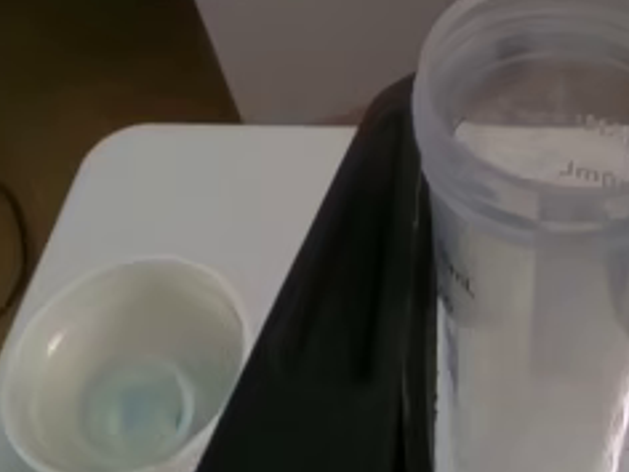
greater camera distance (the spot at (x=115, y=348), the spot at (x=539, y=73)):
spot at (x=115, y=348)
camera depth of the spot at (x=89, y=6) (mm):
1736
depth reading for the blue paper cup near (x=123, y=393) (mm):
285
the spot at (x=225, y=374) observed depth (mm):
277
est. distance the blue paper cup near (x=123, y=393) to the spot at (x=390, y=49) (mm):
1082
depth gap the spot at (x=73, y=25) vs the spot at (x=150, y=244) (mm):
1290
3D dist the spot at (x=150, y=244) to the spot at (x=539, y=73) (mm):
336
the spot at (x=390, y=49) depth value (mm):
1300
